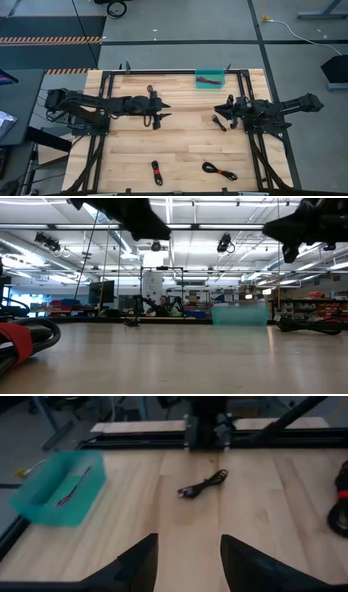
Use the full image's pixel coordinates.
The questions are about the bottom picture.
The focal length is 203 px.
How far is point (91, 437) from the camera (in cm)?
61.9
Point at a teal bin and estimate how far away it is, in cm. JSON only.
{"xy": [58, 487], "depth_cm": 48.4}
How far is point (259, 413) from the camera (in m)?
2.003
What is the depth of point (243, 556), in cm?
8.0
